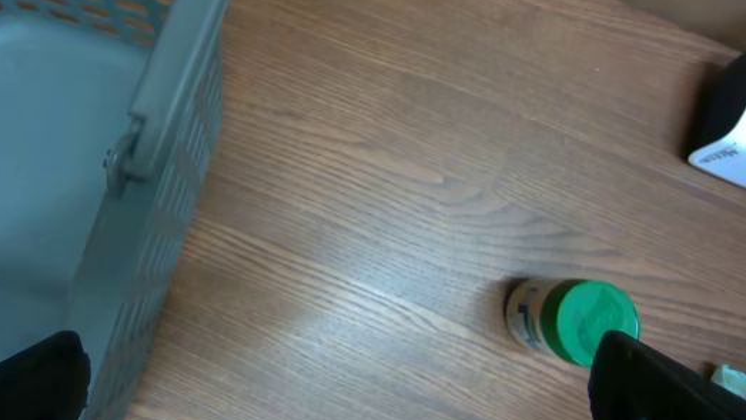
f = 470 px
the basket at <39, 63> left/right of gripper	left
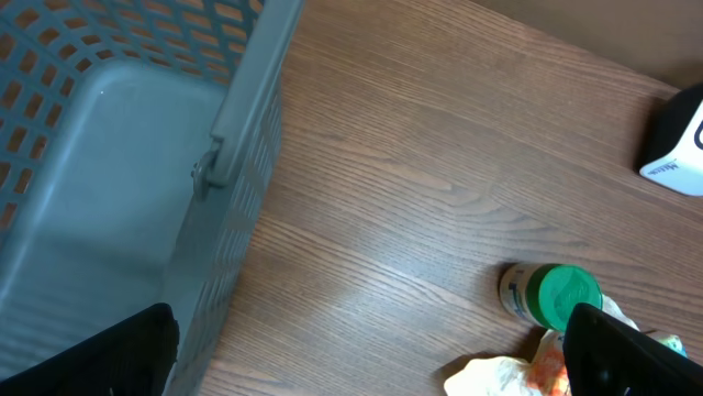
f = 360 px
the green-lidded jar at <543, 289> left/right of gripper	right
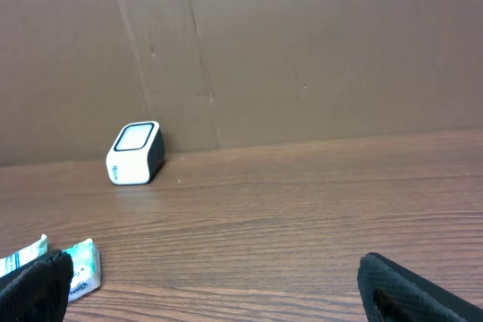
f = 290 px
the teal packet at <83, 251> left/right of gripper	left
